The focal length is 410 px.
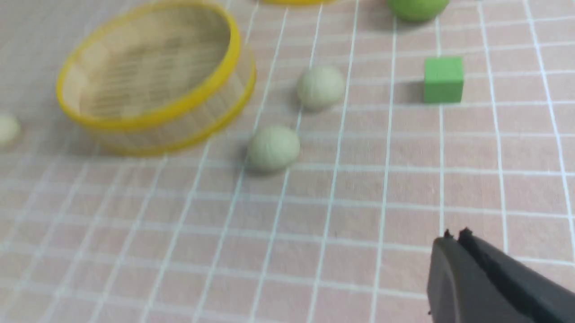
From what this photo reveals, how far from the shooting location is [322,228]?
0.366 metres

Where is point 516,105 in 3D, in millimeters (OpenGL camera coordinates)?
(209, 61, -388)

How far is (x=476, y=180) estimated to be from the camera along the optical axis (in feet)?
1.171

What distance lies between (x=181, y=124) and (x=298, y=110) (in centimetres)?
12.5

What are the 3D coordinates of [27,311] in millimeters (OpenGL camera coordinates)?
(-254, -135, -387)

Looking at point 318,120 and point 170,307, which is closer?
point 170,307

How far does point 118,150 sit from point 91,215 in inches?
3.01

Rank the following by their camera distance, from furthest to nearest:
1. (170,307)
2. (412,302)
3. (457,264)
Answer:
(170,307)
(412,302)
(457,264)

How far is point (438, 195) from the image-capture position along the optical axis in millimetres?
357

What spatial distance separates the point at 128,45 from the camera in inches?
21.38

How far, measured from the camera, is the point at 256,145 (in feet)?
1.290

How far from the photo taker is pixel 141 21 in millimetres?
537

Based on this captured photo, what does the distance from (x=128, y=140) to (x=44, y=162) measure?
146 millimetres

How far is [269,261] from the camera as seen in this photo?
1.181 ft

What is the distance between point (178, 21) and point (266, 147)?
0.263 metres

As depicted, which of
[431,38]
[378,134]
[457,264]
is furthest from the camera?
[431,38]

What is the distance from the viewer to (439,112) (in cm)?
40.5

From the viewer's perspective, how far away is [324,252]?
353mm

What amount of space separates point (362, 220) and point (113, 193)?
0.270 m

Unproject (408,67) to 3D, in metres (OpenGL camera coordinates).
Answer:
(0.123, 0.111, -0.448)

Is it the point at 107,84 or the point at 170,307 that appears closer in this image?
the point at 170,307

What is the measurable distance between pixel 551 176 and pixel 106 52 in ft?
1.718

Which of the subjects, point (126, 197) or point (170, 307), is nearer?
point (170, 307)
